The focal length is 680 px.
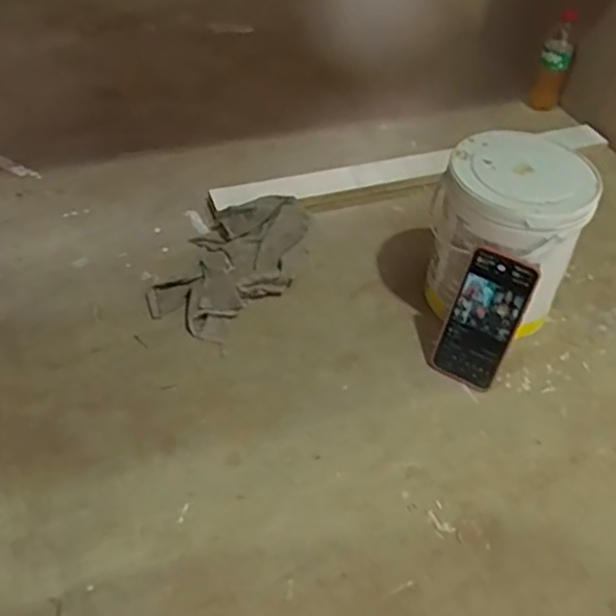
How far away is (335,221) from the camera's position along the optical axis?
1.025m

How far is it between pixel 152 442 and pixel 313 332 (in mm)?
240

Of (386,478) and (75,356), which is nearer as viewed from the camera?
(386,478)

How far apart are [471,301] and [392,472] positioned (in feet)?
0.694

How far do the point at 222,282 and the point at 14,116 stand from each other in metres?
0.538

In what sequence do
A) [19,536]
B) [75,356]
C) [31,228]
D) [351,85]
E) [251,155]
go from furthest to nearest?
[351,85]
[251,155]
[31,228]
[75,356]
[19,536]

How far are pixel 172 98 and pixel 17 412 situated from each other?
718 millimetres

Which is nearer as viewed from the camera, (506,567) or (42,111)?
(506,567)

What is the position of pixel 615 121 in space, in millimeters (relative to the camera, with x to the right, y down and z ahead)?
(522, -318, 1155)

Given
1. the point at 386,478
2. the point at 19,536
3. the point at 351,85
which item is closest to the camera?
the point at 19,536

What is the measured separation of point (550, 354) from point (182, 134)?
2.427ft

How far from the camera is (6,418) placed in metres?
0.752

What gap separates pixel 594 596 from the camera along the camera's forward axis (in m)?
0.660

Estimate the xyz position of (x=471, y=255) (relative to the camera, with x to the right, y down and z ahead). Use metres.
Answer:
(0.186, -0.061, 0.780)

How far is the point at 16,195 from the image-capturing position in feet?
3.328

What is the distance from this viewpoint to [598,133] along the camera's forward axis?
1.182m

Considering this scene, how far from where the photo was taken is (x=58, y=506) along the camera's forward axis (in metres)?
0.689

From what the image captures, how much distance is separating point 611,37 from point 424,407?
0.738 metres

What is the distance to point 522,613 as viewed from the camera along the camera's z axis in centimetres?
65.0

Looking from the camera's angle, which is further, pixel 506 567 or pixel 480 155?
pixel 480 155

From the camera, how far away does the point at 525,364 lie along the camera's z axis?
0.844 meters

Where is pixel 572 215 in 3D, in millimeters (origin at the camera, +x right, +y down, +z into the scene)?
(286, -100, 743)

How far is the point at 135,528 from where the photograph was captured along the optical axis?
0.681 meters
